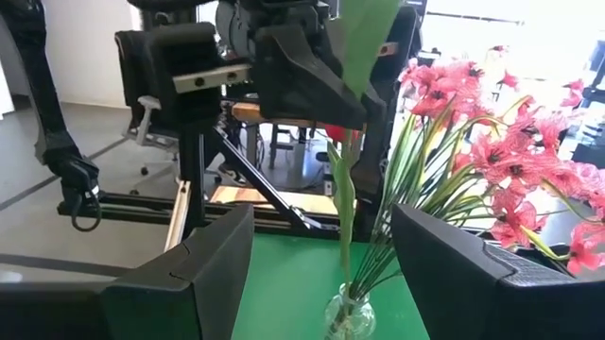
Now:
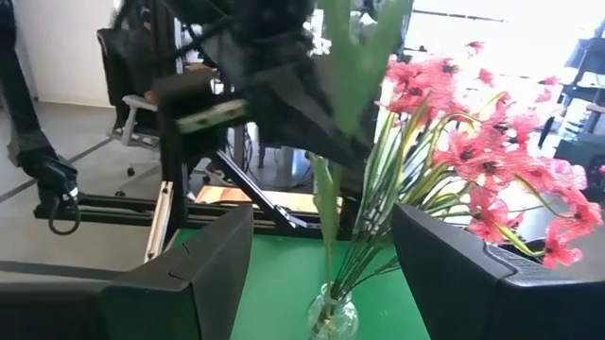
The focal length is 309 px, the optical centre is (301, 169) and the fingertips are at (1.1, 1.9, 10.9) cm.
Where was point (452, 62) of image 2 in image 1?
[477, 66]
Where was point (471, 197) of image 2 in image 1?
[495, 200]
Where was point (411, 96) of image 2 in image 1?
[434, 100]
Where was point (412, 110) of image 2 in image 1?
[436, 114]
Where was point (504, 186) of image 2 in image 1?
[530, 189]
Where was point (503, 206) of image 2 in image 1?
[530, 209]
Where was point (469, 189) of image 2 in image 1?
[492, 191]
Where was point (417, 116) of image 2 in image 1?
[440, 119]
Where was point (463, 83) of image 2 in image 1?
[488, 87]
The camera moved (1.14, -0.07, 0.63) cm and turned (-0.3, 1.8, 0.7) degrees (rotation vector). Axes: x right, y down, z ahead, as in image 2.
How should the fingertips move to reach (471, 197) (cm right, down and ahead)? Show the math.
Same point in image 1: (495, 200)
Lens distortion: small, but there's too little parallax to triangulate reliably
Depth: about 19.3 cm
Right of the camera = (x - centre x) * depth / focal length = (471 - 301) * 19.3 / 309 = 10.6 cm
Down from the camera = (y - centre y) * depth / focal length = (197 - 169) * 19.3 / 309 = 1.7 cm
From the fingertips = (right, down, depth) - fingertips = (10.6, 1.7, 19.3) - (1.1, 1.9, 10.9) = (9.5, -0.2, 8.4) cm
Would closing now pinch that exact spot? no
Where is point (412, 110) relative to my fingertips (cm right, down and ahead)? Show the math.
Same point in image 1: (436, 114)
Lens distortion: small
Without the rotation = (436, 114) rotated by (0.3, -1.8, -0.7) degrees = (424, 111)
Shift in x = 424 - 412 = 12 px
Pixels from centre = 424 - 301 = 123 px
Depth = (focal length * move right - pixels from centre * move ahead) / shift = (309 * 1.14 - 123 * 0.63) / 12 = (352.26 - 77.49) / 12 = 274.77 / 12 = 22.9 cm
Right of the camera = (x - centre x) * depth / focal length = (412 - 301) * 22.9 / 309 = 8.2 cm
Down from the camera = (y - centre y) * depth / focal length = (110 - 169) * 22.9 / 309 = -4.4 cm
From the fingertips = (right, down, depth) - fingertips = (8.2, -4.4, 22.9) - (1.1, 1.9, 10.9) = (7.1, -6.3, 12.0) cm
Would closing now pinch that exact spot? no
